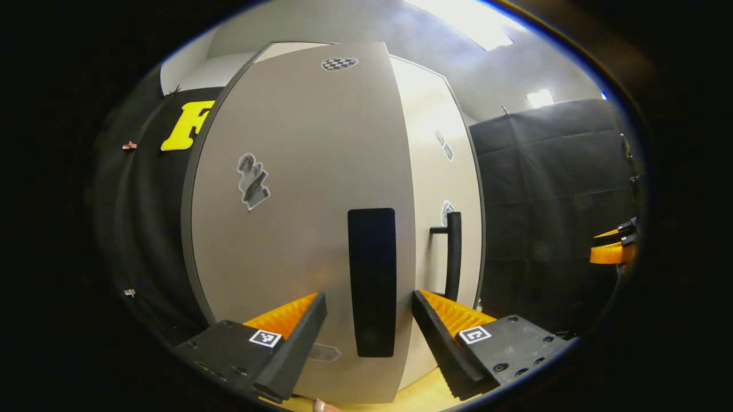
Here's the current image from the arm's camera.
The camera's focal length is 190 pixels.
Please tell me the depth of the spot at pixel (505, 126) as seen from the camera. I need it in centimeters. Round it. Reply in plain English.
Relative to the camera, the spot at pixel (505, 126) sits at a depth of 90 cm.
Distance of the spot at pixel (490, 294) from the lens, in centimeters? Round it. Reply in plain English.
In camera coordinates, the spot at pixel (490, 294) has a depth of 86 cm.
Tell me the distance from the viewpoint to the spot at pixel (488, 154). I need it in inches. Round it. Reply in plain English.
The spot at pixel (488, 154) has a depth from the camera of 41 in.
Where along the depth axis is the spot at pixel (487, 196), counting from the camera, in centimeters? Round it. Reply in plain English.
The spot at pixel (487, 196) sits 105 cm from the camera.
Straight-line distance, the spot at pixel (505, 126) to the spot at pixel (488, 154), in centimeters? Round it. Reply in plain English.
Measured in 3D, the distance from the spot at pixel (505, 126) to the spot at pixel (488, 154) is 31 cm.
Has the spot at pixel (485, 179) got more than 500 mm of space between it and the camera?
Yes
